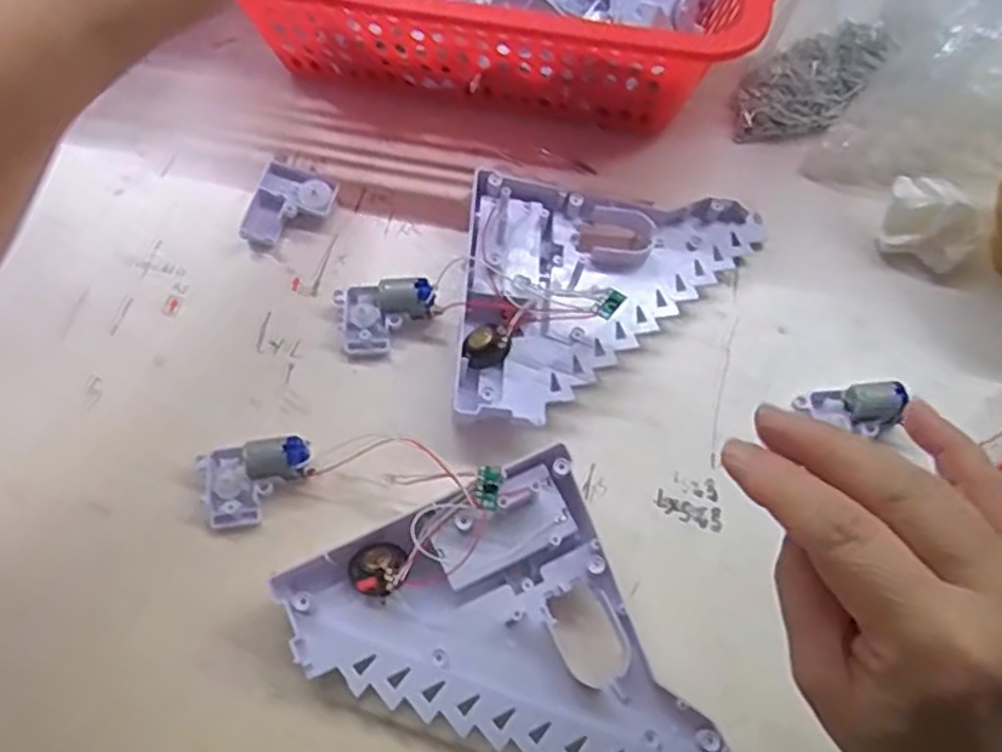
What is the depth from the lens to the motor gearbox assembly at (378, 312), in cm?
36.8
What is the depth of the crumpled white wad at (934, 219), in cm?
38.4
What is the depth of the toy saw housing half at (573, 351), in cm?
36.7
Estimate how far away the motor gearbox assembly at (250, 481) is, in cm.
33.0
